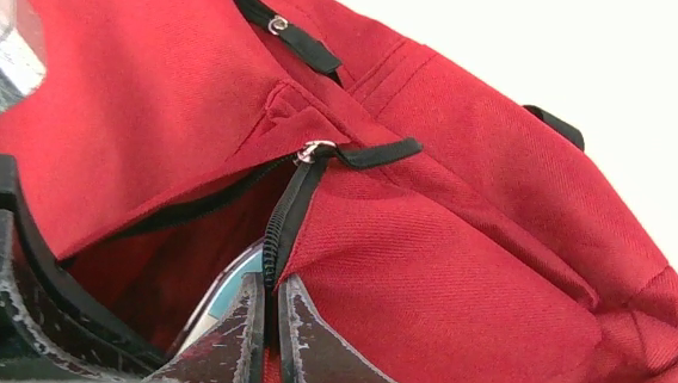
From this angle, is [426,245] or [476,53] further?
[476,53]

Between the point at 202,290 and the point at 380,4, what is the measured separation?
0.709ft

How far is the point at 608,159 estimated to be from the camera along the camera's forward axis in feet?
0.986

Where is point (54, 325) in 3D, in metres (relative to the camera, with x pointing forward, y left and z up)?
(0.130, 0.076, -0.036)

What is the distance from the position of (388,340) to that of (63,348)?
0.130 metres

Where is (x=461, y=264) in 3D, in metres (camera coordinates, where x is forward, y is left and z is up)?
(0.226, -0.052, -0.031)

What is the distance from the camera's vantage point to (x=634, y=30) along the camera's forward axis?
1.021 ft

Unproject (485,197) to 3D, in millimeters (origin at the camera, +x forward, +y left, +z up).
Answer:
(265, -72, -3)

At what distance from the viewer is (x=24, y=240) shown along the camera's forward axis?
0.128 metres

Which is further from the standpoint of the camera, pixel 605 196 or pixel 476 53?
pixel 476 53

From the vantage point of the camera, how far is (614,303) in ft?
0.804

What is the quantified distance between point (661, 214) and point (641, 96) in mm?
67

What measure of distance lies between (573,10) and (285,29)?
0.175 meters

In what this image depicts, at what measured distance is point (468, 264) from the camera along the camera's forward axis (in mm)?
228

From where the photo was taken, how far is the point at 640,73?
306mm

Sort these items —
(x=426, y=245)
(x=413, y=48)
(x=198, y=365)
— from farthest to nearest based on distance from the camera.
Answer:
(x=413, y=48) > (x=426, y=245) > (x=198, y=365)

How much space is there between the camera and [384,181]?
237 millimetres

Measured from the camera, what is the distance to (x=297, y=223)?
16.8 cm

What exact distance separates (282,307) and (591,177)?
0.661 feet

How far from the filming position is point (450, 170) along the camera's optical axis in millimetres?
267

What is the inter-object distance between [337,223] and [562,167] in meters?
0.126

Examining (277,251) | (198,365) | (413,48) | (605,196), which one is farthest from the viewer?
(413,48)

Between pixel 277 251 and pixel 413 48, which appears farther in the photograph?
pixel 413 48
